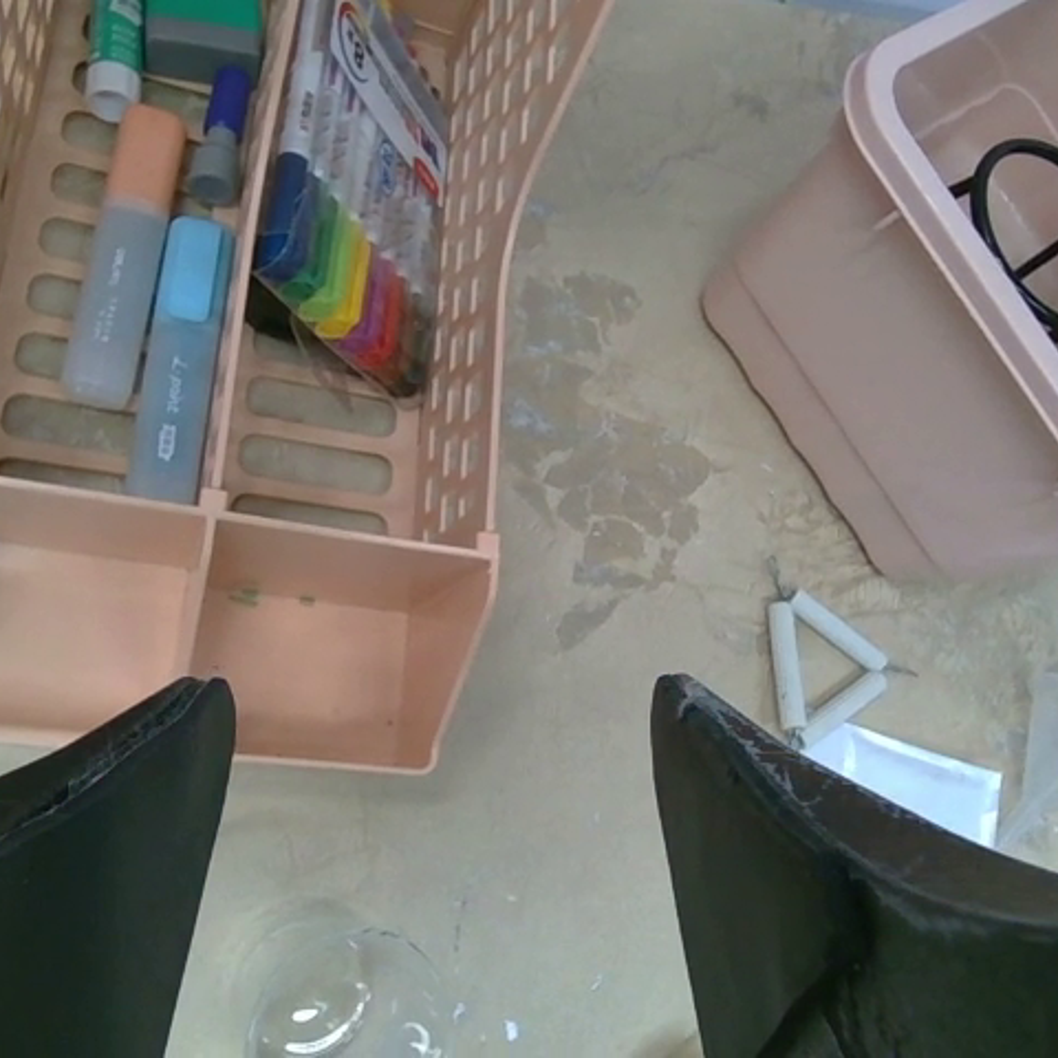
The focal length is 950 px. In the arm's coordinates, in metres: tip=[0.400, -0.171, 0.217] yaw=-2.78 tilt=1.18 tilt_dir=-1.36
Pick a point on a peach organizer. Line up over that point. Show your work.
Peach organizer: at (47, 596)
Going straight down, the gripper lands at: (284, 774)
Gap right in the image ≈ -0.075 m
Gap up in the image ≈ 0.052 m
Image right, in the arm's axes = (cos(yaw), sin(yaw)) = (cos(-2.78), sin(-2.78)) = (-0.935, -0.354)
Image up, in the arm's axes = (-sin(yaw), cos(yaw)) = (0.354, -0.935)
Move = gap right * image right + gap up * image up = -0.075 * (-0.935, -0.354) + 0.052 * (0.354, -0.935) = (0.089, -0.022) m
Target = tip + move = (0.400, -0.171) + (0.089, -0.022) = (0.489, -0.193) m
Distance to move = sqrt(0.089^2 + (-0.022)^2) = 0.092 m
Lined up to begin with (within 0.02 m)? 0.092 >= 0.02, so no
